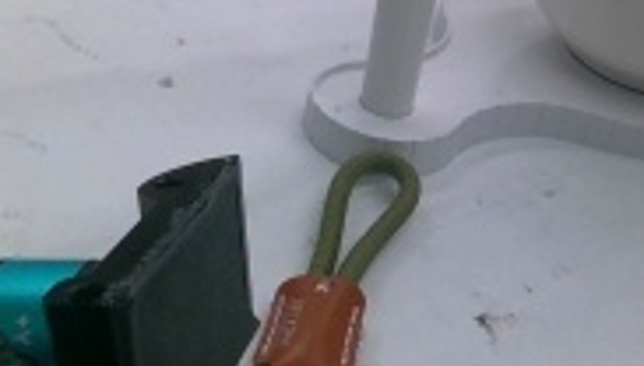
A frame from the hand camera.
(1) How far is the spot at (367, 223) from me, looking through this camera in m?
Solution: It's 0.251 meters away.
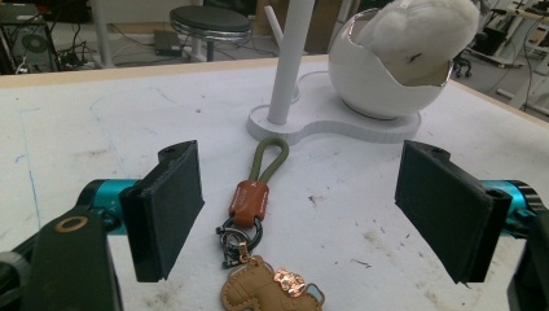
(2) How far is the spot at (207, 18) from me, looking through this camera in m?
Solution: It's 1.066 meters away.
